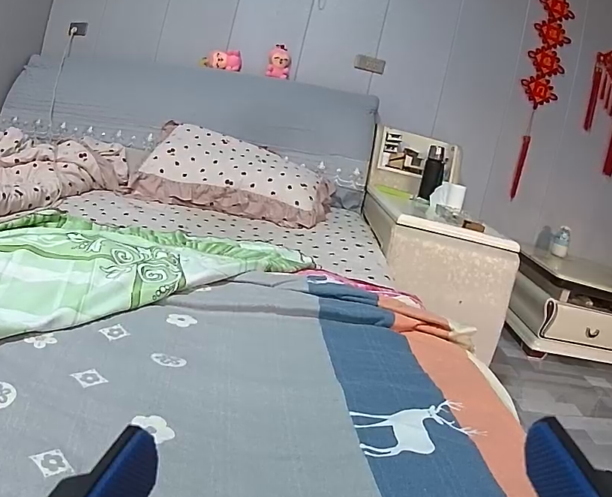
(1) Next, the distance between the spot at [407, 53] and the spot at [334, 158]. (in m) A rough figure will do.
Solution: approx 0.81 meters
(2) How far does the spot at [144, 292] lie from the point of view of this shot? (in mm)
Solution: 730 millimeters from the camera.
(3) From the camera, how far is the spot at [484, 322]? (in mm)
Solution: About 1468 millimeters.
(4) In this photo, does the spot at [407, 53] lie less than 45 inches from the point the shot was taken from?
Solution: no
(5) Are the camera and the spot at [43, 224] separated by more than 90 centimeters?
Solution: yes
